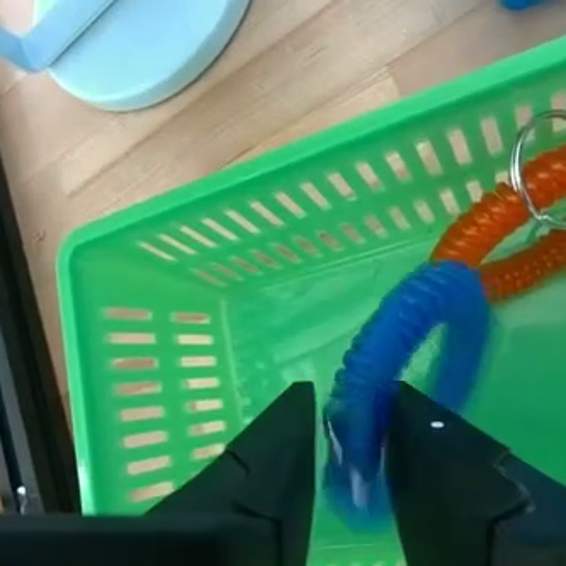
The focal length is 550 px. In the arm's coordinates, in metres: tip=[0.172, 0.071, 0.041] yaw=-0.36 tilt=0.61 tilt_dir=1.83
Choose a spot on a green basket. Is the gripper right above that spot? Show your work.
Green basket: at (157, 306)
Spot straight below the gripper: (346, 407)
Offset right in the image ≈ -0.067 m
Offset up in the image ≈ 0.028 m
Image right, in the arm's axes = (cos(yaw), sin(yaw)) = (cos(-0.36), sin(-0.36)) = (0.936, -0.352)
Image up, in the arm's axes = (-sin(yaw), cos(yaw)) = (0.352, 0.936)
Move = offset right * image right + offset up * image up = -0.067 * (0.936, -0.352) + 0.028 * (0.352, 0.936) = (-0.053, 0.050) m
Target = tip + move = (0.172, 0.071) + (-0.053, 0.050) = (0.119, 0.121) m
Length of the move = sqrt((-0.053)^2 + 0.050^2) = 0.073 m
Lined up (within 0.02 m)? 0.073 >= 0.02, so no
